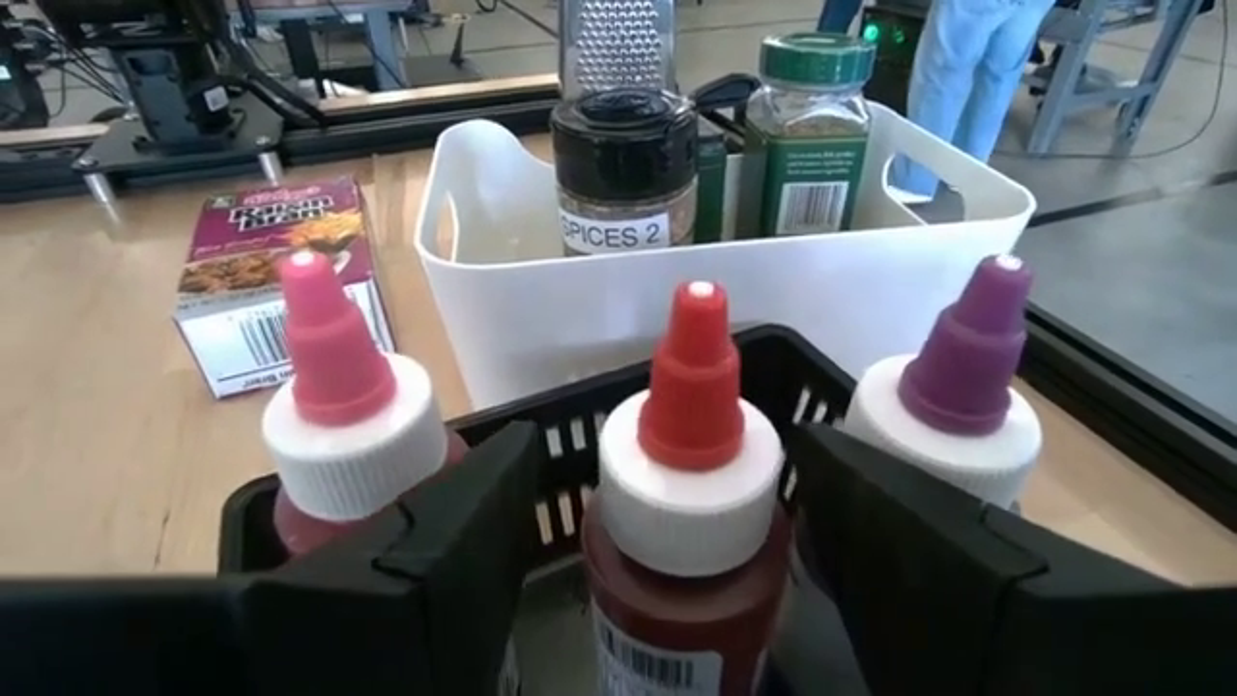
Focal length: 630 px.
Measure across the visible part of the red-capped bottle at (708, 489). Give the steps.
True size ≈ 2.6 cm
Edges: (598, 489), (776, 489)
Size in pixels = 776 - 598 = 178 px
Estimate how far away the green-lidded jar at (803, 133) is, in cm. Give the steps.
True size ≈ 4.9 cm
Edges: (747, 131), (867, 137)
Size in pixels = √((867 - 747)² + (137 - 131)²) = 120 px
Distance = focal length × true size / size in pixels = 630 × 4.9 / 120 = 25.7 cm
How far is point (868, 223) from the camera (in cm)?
28.6
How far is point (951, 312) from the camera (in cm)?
8.8
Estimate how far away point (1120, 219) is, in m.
2.249
